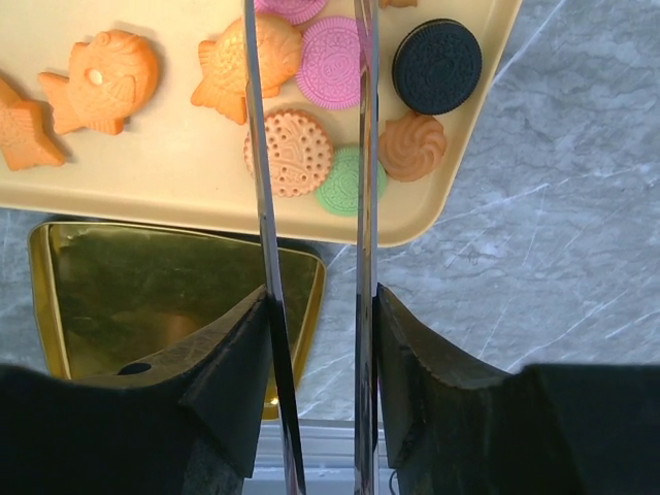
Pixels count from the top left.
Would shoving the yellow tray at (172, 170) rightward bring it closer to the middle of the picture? Yes
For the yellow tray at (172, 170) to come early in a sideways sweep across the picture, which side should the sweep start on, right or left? Left
